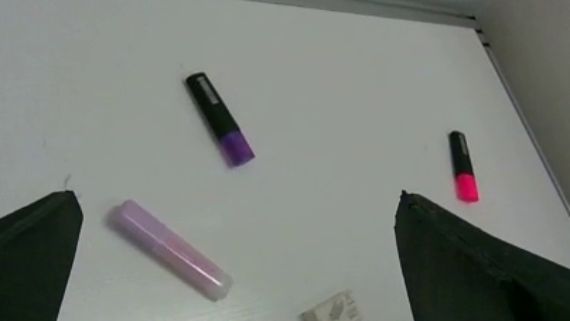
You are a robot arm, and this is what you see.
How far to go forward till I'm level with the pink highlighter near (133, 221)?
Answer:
161 millimetres
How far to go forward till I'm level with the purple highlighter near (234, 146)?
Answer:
267 millimetres
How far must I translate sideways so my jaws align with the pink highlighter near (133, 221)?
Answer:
left 94 millimetres
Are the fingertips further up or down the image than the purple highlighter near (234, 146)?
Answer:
down
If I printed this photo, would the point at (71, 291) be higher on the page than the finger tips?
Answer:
no
